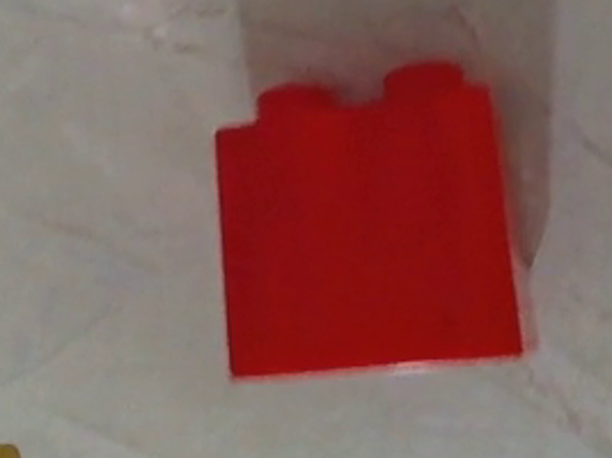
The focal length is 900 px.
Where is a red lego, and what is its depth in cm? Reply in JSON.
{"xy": [367, 239], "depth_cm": 9.7}
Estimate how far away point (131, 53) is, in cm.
11.5
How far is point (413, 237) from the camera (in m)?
0.096
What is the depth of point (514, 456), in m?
0.137
